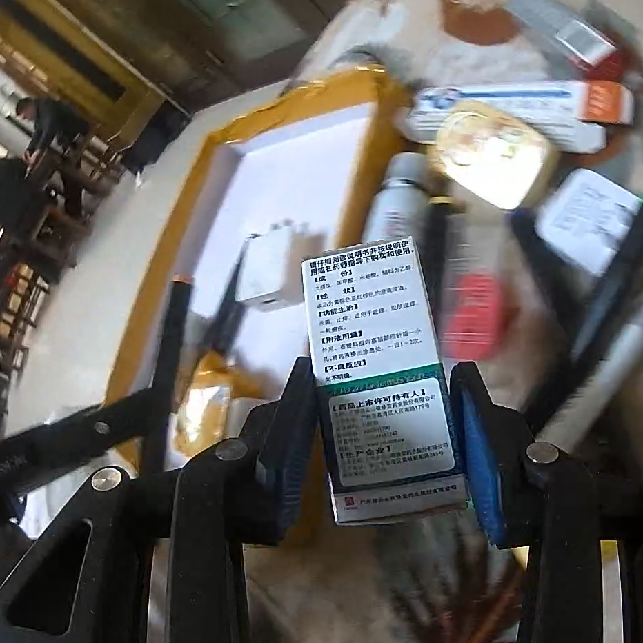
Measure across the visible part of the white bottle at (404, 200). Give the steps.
True size ~ 2.9 cm
Edge pixels: (376, 194), (427, 206)
Apparent size = sqrt((427 - 376)**2 + (206 - 194)**2) = 52 px
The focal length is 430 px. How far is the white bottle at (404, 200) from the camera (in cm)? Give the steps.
Distance from the camera = focal length * true size / apparent size = 430 * 2.9 / 52 = 24.0 cm
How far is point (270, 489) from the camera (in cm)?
7.4
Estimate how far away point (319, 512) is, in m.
0.197
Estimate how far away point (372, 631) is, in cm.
15.0
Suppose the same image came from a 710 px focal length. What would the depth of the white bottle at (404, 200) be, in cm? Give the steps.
Distance from the camera = focal length * true size / apparent size = 710 * 2.9 / 52 = 39.6 cm
